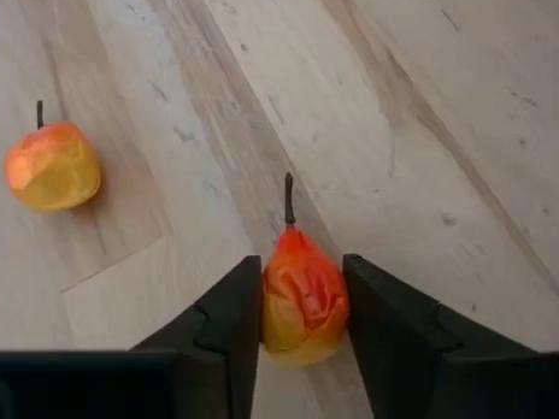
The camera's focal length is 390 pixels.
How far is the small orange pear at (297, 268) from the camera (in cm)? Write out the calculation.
True span ≈ 1.9 cm
Edge pixels: (265, 268), (339, 270)
Span in pixels = √((339 − 265)² + (270 − 268)²) = 74 px
Depth = focal length × true span ÷ span in pixels = 390 × 1.9 ÷ 74 = 10.0 cm
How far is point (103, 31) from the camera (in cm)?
16.3
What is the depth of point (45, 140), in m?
0.128
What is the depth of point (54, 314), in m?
0.134
